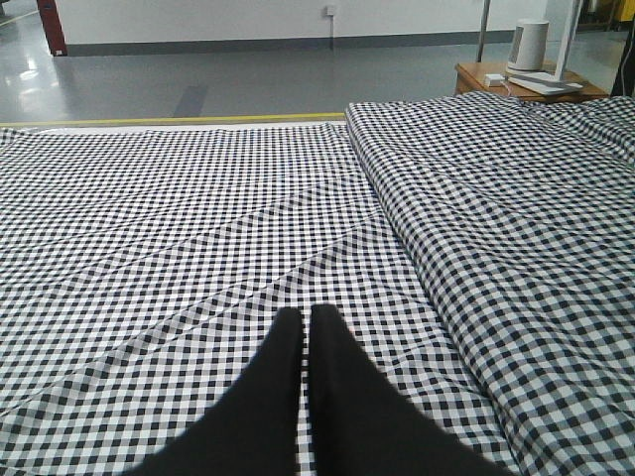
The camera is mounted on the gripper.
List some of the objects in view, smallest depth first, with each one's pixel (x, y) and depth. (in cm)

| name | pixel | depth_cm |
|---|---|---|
| black white checkered tablecloth | [516, 219] | 82.2 |
| black white checkered tablecloth | [141, 274] | 86.2 |
| white cylindrical object | [528, 51] | 184.8 |

